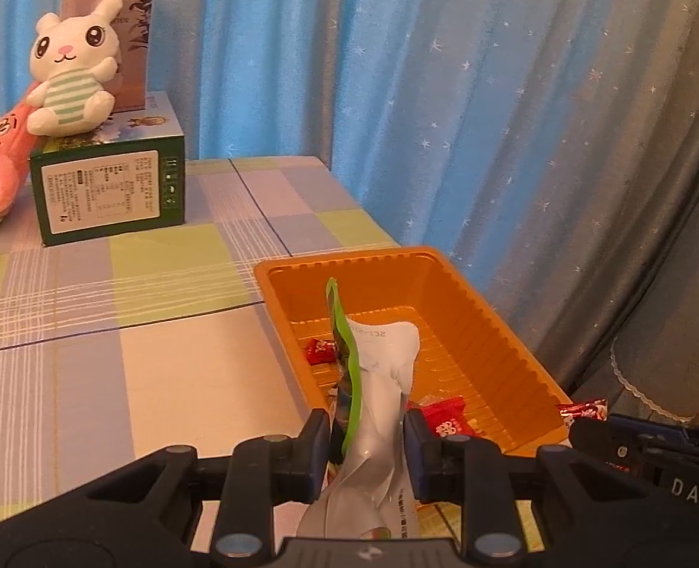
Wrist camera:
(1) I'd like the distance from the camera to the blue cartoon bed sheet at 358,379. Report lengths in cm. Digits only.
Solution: Blue cartoon bed sheet not visible
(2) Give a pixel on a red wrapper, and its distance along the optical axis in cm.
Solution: 583,411, 20.0 centimetres
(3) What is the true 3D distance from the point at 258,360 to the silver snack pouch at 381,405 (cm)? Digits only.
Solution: 29.0
